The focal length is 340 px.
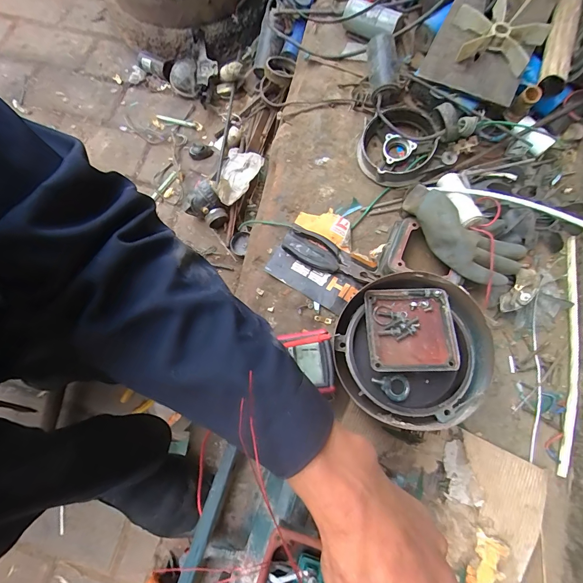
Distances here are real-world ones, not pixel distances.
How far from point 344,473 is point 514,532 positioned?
1.319ft

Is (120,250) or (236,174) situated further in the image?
(236,174)

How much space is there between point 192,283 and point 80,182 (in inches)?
3.43

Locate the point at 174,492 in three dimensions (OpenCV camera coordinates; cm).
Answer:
(-15.7, 27.0, 45.8)

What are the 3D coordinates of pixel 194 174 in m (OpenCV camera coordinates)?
(-0.232, -0.281, 0.820)

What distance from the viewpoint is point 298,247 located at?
57.5 centimetres

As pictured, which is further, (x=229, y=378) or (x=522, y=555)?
(x=522, y=555)

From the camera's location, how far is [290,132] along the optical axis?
2.177ft

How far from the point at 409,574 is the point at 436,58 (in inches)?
26.36

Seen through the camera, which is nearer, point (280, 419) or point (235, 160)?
point (280, 419)

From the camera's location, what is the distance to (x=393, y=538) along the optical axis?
0.204 metres

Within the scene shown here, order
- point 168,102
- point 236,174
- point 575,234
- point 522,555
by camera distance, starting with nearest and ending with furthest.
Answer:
point 522,555 < point 575,234 < point 236,174 < point 168,102

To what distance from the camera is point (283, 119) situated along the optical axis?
68.7 centimetres

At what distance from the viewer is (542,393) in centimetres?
49.5

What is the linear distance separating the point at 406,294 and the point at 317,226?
197 mm

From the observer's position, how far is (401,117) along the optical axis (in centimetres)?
58.7

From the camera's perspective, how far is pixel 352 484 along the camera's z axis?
209mm

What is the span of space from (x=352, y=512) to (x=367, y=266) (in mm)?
388

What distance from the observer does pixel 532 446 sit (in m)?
0.477

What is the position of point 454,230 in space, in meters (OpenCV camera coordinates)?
(0.226, -0.085, 0.474)

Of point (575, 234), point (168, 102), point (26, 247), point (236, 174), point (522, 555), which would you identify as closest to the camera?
point (26, 247)

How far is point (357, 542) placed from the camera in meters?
0.201

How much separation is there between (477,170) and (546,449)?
43.1cm
